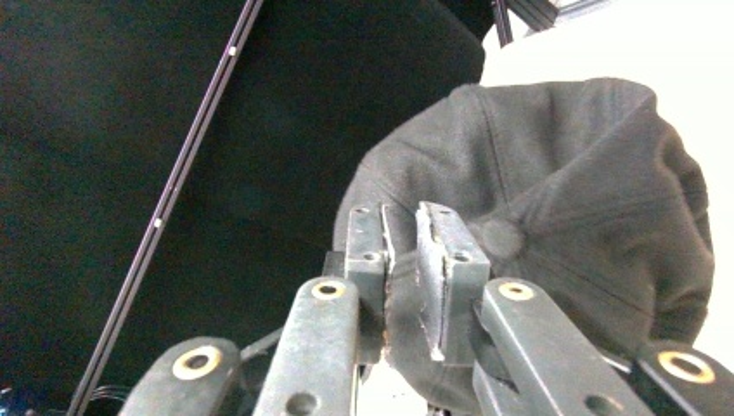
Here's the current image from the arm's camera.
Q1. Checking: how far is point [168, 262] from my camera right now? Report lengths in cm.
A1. around 112.2cm

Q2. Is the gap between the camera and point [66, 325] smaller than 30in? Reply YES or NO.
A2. NO

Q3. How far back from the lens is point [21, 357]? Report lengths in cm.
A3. around 101.9cm

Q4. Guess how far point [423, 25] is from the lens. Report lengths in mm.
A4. around 1304mm

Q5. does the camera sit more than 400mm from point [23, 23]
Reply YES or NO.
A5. YES

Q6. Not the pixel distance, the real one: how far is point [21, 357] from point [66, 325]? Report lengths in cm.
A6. around 13.2cm

